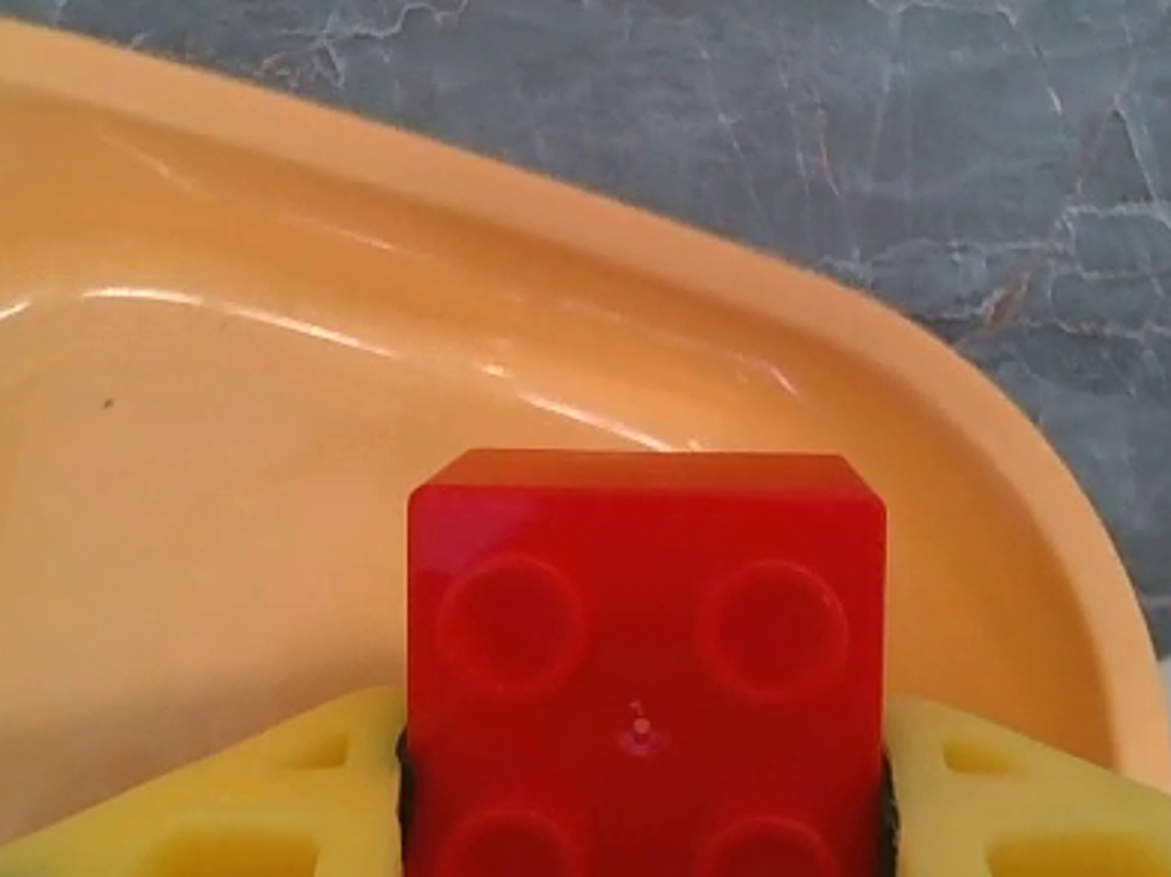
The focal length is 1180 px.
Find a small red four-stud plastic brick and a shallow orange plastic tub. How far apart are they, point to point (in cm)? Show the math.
Small red four-stud plastic brick: at (642, 633), depth: about 7.6 cm
Shallow orange plastic tub: at (91, 342), depth: about 15.6 cm
Difference across the image: about 7.5 cm
Depth difference = 15.6 - 7.6 = 8.0 cm
Distance = sqrt(difference across the image^2 + depth difference^2) = sqrt(7.5^2 + 8.0^2) = 11.0 cm
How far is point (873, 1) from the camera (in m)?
0.176
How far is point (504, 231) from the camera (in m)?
0.106
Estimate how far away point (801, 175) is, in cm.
17.3
